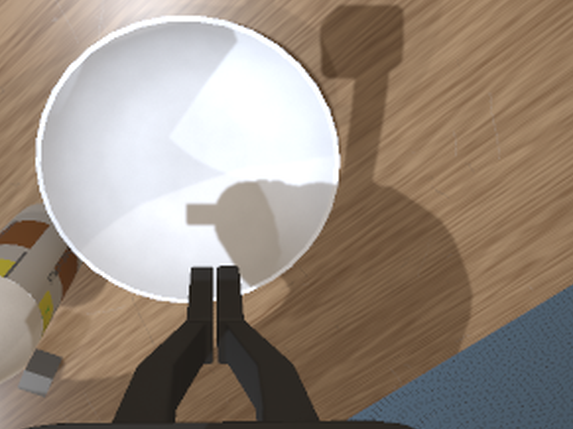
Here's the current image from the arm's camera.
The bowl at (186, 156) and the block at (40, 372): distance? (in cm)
The 3D distance between the bowl at (186, 156) and the block at (40, 372) comes to 20.8 cm.

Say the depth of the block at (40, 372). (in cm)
In this image, the depth of the block at (40, 372) is roughly 33.1 cm.

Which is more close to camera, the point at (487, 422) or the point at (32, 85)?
Between the point at (487, 422) and the point at (32, 85), the one more in the foreground is the point at (32, 85).

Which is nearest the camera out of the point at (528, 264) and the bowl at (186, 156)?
Between the bowl at (186, 156) and the point at (528, 264), the nearer to the camera turns out to be the bowl at (186, 156).

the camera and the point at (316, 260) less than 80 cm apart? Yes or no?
yes

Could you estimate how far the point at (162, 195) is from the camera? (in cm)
Measured from the camera, the point at (162, 195) is 30.3 cm away.

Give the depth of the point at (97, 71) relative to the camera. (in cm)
From the lens, the point at (97, 71) is about 23.8 cm away.

